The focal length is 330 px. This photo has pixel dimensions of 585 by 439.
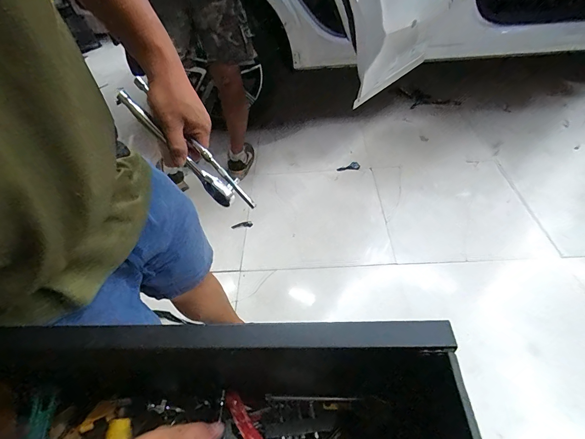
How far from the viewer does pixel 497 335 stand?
1.126m

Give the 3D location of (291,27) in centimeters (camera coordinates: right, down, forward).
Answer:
(-0.6, -102.5, 175.5)

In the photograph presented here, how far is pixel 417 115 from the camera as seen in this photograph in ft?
6.386

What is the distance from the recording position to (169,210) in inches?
22.87

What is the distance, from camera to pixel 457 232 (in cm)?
139.1

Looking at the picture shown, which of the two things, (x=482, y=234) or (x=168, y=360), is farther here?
(x=482, y=234)

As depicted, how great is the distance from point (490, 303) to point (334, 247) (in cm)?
60.9

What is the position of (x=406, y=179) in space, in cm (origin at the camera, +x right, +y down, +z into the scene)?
(55.8, -19.7, 161.2)

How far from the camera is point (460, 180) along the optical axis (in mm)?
1489

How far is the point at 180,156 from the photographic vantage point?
430 millimetres

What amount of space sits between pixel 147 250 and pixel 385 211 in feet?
3.974

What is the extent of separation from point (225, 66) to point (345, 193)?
800 millimetres

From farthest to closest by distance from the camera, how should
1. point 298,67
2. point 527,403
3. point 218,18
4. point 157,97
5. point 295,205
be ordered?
point 298,67
point 295,205
point 218,18
point 527,403
point 157,97

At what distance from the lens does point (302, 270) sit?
132.1cm

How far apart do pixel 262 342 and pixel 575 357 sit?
1.251 meters

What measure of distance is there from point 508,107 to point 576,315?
116.8cm

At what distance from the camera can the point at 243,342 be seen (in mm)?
290

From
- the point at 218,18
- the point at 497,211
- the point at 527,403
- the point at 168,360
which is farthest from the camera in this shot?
the point at 497,211

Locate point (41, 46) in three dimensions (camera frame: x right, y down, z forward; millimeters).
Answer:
(-173, -119, 227)

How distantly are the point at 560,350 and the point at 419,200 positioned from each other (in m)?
0.737

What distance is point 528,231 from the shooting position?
1.288 m

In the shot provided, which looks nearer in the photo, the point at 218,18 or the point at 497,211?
the point at 218,18
